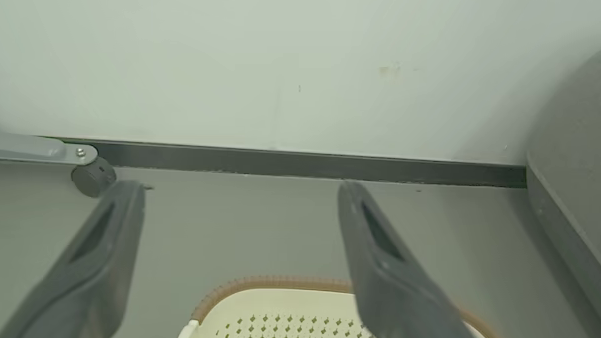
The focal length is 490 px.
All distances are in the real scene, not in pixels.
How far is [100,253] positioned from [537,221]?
85.8 cm

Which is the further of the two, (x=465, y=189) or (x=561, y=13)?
(x=465, y=189)

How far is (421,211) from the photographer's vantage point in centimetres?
81.0

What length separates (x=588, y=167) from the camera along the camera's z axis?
0.653 metres

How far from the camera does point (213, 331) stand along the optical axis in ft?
1.495

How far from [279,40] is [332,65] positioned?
87mm

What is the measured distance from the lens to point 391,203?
2.656 ft

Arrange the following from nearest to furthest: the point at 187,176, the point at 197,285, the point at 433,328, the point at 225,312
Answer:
the point at 433,328
the point at 225,312
the point at 197,285
the point at 187,176

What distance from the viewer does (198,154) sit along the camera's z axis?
77.7cm

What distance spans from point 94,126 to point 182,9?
24.1cm

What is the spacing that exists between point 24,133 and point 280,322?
51.8cm

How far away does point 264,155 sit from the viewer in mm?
794

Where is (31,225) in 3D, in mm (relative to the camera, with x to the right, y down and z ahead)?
(-383, 81, 646)

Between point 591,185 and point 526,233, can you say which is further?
point 526,233

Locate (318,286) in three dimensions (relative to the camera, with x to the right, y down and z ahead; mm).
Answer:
(18, 116, 479)

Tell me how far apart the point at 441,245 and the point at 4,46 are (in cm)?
69.9

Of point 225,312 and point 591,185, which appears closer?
point 225,312

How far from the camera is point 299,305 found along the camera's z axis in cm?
49.0

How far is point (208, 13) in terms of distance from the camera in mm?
637

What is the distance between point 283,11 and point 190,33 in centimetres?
12.9

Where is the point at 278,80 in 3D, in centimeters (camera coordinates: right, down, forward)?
(-3.1, -13.0, 71.3)

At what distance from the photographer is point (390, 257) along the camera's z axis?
95mm

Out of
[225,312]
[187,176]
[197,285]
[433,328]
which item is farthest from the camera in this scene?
[187,176]
